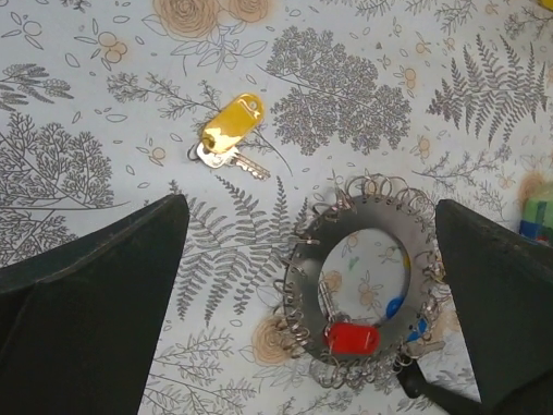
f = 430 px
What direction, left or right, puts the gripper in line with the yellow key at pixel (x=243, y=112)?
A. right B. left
B
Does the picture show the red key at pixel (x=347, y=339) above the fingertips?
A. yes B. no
B
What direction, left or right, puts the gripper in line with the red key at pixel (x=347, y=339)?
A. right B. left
A
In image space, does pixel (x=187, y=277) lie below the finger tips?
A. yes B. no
A
